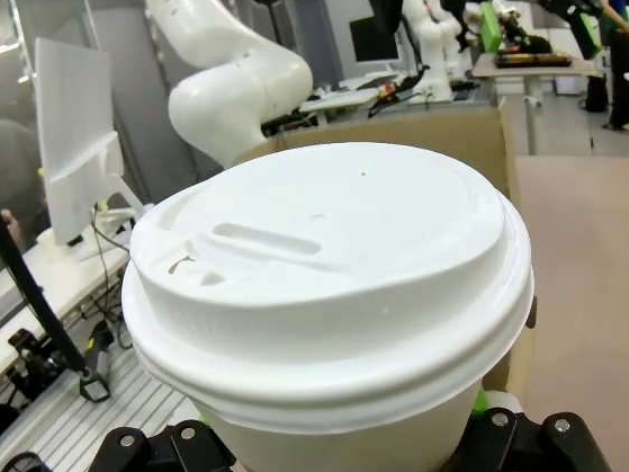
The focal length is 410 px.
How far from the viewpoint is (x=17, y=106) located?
2.551 metres

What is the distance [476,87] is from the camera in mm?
2074

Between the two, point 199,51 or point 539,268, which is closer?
point 539,268

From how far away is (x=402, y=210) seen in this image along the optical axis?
0.082 metres

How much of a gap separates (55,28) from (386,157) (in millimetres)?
3984

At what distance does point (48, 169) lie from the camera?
0.589 meters

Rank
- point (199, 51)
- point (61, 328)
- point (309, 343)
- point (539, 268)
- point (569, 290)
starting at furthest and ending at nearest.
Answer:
point (199, 51)
point (61, 328)
point (539, 268)
point (569, 290)
point (309, 343)

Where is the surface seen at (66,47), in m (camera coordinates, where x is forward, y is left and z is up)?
(0.639, 0.481, 0.372)

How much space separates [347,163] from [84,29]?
412.7 centimetres

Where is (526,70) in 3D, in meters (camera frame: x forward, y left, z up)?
(1.560, -0.934, 0.750)

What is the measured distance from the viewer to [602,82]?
3745 millimetres

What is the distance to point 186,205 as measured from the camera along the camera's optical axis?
0.325 ft

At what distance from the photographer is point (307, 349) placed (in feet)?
0.203

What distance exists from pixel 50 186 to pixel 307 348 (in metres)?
0.696

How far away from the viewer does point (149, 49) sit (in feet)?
12.209

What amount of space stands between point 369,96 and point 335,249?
7.210ft

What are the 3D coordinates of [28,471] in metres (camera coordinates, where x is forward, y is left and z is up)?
(0.362, 0.364, -0.288)

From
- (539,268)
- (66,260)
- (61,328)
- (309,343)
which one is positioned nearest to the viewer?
(309,343)

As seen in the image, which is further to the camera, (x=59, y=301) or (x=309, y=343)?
(x=59, y=301)

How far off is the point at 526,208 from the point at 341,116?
1.774 meters

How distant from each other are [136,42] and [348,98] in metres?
2.701

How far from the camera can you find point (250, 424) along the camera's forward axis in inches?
2.56

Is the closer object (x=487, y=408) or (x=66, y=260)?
(x=487, y=408)
